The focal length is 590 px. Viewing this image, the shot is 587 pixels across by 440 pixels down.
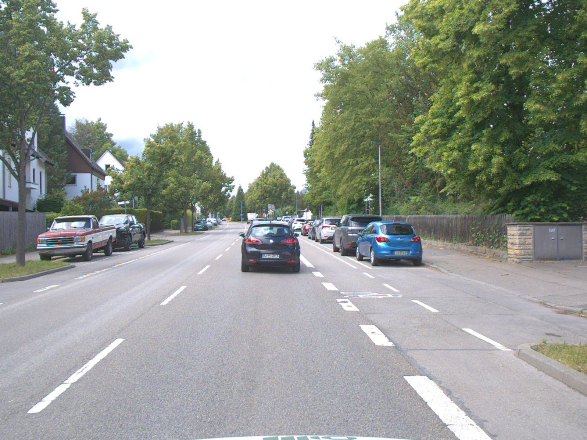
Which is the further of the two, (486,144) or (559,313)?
(486,144)

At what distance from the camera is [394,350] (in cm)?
708

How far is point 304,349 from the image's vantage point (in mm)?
7068

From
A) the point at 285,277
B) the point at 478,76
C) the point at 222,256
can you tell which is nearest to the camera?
the point at 285,277

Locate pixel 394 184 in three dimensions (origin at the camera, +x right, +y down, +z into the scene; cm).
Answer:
(662, -225, 3908)

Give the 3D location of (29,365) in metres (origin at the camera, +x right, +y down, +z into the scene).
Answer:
(-2.82, 1.48, 6.27)

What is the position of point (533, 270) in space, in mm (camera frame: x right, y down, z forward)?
(6498, 1319, 16265)

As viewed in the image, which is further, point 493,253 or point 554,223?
point 493,253

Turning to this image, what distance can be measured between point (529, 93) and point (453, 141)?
9.25ft

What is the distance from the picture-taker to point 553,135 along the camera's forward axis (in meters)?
19.1

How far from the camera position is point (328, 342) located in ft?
24.6

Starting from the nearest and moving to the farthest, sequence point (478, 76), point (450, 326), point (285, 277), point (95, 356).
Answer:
point (95, 356)
point (450, 326)
point (285, 277)
point (478, 76)

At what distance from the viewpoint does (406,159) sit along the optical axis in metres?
38.2

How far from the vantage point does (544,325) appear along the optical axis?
9038mm

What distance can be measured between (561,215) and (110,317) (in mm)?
15625

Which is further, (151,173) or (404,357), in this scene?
(151,173)

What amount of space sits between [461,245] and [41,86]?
16998mm

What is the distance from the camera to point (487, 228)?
71.7 ft

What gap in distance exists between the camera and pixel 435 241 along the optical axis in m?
28.0

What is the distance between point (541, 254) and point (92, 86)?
52.4ft

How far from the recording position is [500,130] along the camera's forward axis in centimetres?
1928

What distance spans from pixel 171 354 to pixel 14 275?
11690mm

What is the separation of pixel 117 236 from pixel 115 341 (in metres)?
22.4
